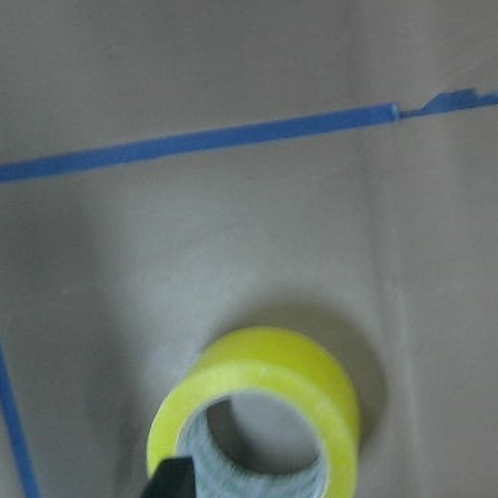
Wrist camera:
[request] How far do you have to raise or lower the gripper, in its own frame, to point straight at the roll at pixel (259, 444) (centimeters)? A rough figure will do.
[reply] down: 8 centimetres
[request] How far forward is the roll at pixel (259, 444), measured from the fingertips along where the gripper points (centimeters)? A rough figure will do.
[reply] 21 centimetres
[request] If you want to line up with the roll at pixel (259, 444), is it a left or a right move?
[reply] left
